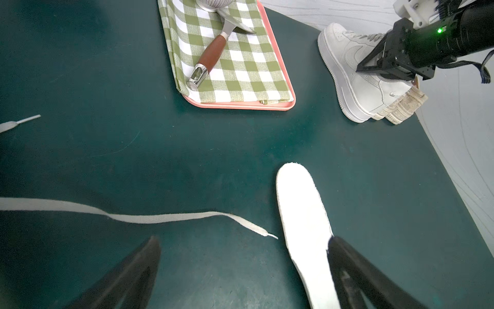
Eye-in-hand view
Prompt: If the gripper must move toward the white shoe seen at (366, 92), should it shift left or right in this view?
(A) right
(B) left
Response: A

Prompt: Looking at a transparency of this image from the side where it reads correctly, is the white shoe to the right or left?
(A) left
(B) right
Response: B

